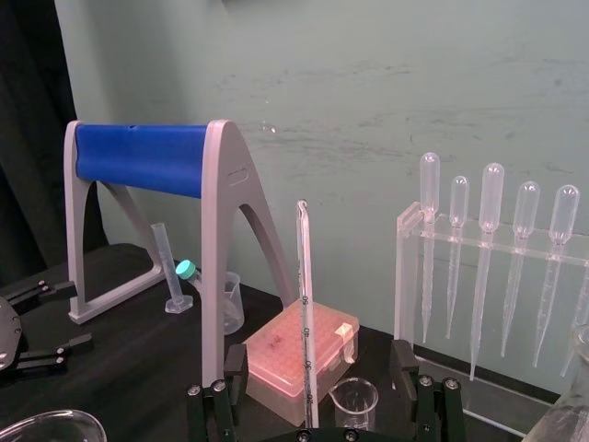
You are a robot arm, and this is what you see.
Of point (338,144) and point (63,308), the camera is closer to point (63,308).
Of point (502,144) and point (293,400), the camera is closer to point (293,400).
From the viewpoint of this photo, point (82,287) is 51.5 cm away.
Measured from the camera, point (485,110) is 52.5 cm away.
The image puts point (496,275) at a depth of 58.8 cm.
A string stretched from point (338,144) to point (502,144) would measure 28.0 cm.
